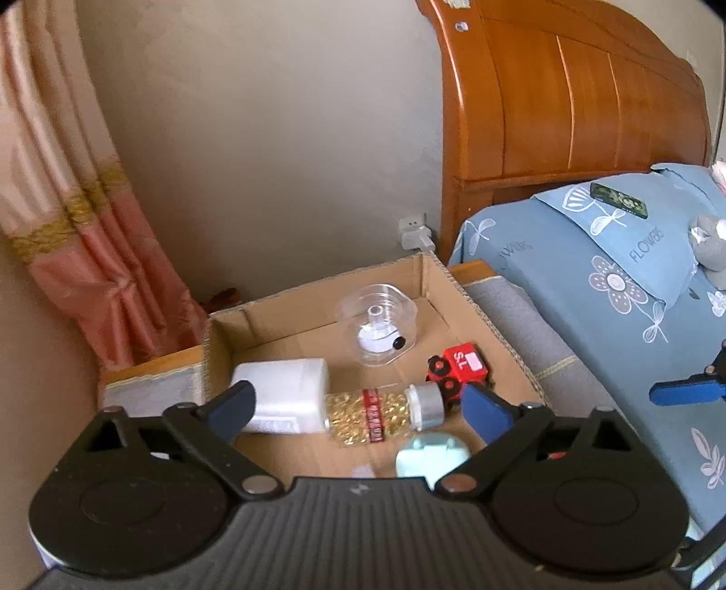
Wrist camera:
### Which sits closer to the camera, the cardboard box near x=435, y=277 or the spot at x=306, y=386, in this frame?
the spot at x=306, y=386

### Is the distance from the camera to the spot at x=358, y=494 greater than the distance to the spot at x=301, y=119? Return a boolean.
false

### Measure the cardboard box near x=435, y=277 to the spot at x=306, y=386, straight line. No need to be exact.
19 centimeters

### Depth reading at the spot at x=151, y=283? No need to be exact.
58 centimeters

